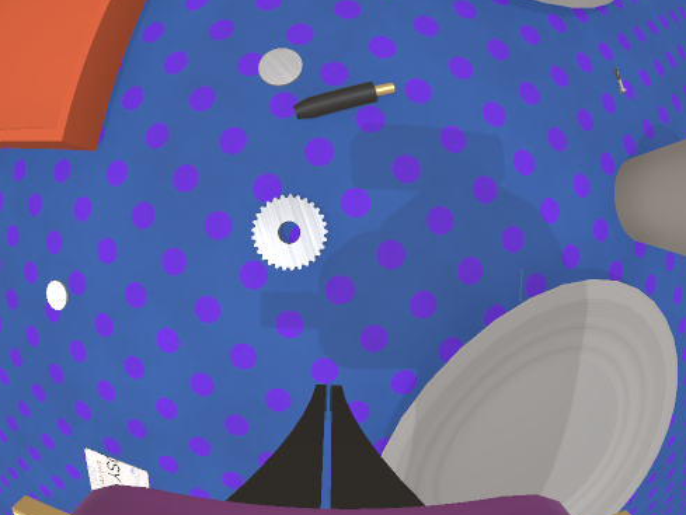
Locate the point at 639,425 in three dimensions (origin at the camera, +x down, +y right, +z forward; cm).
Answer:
(12.2, 23.7, 18.5)

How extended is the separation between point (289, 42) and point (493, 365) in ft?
0.667

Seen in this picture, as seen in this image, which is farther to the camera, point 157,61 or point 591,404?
point 591,404

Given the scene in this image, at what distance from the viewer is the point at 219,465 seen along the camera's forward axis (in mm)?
181

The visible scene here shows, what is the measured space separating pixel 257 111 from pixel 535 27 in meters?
0.182

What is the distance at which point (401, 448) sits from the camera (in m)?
0.164

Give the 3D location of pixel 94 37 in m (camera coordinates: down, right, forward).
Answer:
(-0.121, -0.126, 0.128)

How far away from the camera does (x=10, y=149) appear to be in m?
0.158

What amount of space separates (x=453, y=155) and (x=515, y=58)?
81mm

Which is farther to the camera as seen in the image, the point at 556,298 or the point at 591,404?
the point at 591,404

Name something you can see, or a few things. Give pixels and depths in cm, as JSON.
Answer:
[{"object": "plug", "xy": [341, 100], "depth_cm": 15.9}, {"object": "cup", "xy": [685, 206], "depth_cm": 11.9}, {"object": "gear", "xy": [274, 237], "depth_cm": 16.5}, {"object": "plate", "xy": [546, 404], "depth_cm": 18.5}, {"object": "coin", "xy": [281, 66], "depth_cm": 16.4}, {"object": "tray", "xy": [44, 42], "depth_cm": 15.0}]

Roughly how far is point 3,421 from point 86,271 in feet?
0.595

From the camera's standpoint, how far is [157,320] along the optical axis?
0.567 ft

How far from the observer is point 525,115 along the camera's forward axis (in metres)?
0.175

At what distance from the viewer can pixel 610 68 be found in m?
0.175

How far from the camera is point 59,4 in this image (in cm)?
14.8

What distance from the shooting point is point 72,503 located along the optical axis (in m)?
0.179
